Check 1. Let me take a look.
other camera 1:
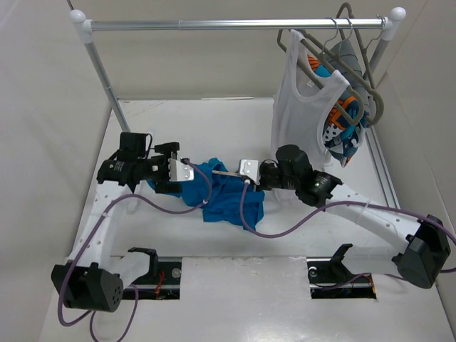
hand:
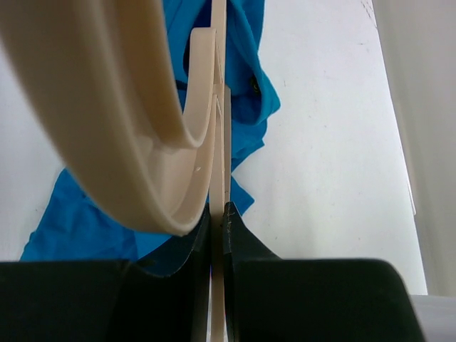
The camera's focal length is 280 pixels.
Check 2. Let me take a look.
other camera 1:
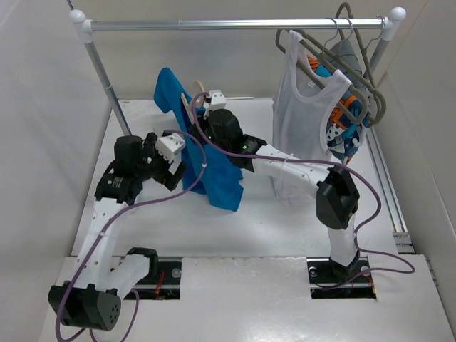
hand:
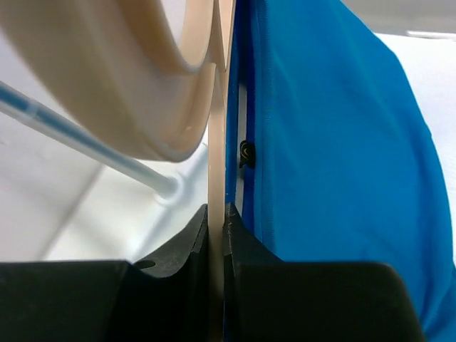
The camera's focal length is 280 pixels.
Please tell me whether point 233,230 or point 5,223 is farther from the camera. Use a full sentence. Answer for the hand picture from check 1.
When point 233,230 and point 5,223 are compared by camera distance, the farther is point 5,223.
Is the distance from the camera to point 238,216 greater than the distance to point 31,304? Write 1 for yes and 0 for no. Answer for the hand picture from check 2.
1
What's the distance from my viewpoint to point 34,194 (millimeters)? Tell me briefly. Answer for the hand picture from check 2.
Point 34,194 has a depth from the camera of 482 mm.
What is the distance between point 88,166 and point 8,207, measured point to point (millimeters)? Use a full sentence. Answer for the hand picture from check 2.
A string stretched from point 88,166 to point 8,207 would measure 142 mm.
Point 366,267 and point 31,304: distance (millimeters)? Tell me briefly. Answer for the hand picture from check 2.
The 3D distance between point 366,267 and point 31,304 comes to 38 mm.
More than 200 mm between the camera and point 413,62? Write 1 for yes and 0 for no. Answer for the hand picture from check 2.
1
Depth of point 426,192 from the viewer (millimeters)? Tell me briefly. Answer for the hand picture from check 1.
The photo places point 426,192 at a depth of 549 mm.
